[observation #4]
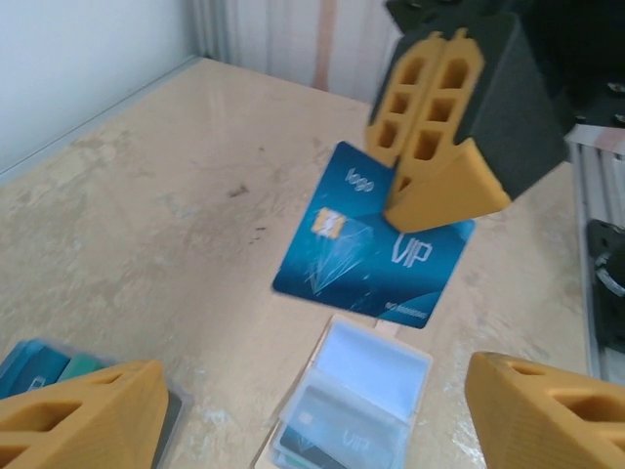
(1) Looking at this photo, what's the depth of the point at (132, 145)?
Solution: about 22.1 inches
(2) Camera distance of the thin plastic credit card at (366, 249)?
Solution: about 5.4 inches
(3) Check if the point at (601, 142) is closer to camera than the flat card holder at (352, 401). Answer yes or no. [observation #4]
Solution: no
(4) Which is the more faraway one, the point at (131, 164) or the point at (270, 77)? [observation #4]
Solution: the point at (270, 77)
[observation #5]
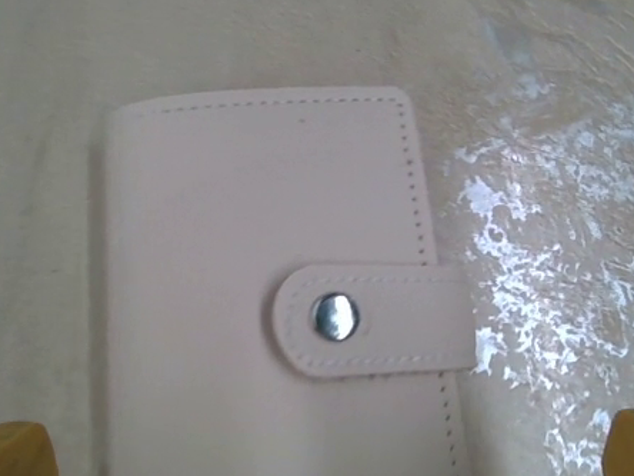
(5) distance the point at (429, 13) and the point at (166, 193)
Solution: about 3.6 inches
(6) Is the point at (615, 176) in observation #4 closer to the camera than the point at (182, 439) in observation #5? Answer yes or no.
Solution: no
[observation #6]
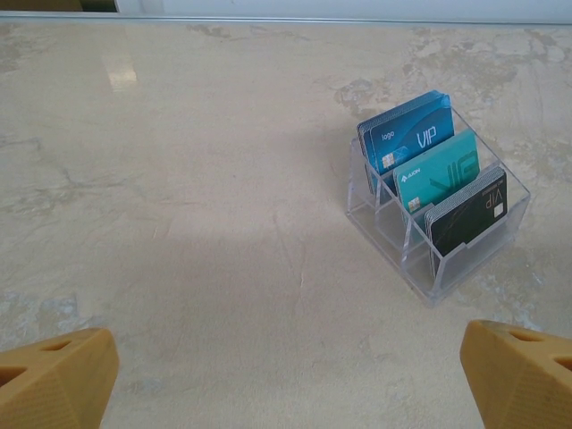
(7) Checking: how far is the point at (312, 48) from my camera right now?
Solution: about 16.5 inches
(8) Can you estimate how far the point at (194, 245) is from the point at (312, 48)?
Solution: about 11.5 inches
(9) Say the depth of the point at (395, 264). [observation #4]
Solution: about 5.8 inches
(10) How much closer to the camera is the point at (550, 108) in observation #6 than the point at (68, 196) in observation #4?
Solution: 3.4 inches
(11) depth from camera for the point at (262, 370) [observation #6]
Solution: about 8.5 inches
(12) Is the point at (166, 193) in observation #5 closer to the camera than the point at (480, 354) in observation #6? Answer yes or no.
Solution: no
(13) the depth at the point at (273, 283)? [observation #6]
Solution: about 9.8 inches
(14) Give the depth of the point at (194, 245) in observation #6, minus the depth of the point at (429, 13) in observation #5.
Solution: 4.0 inches
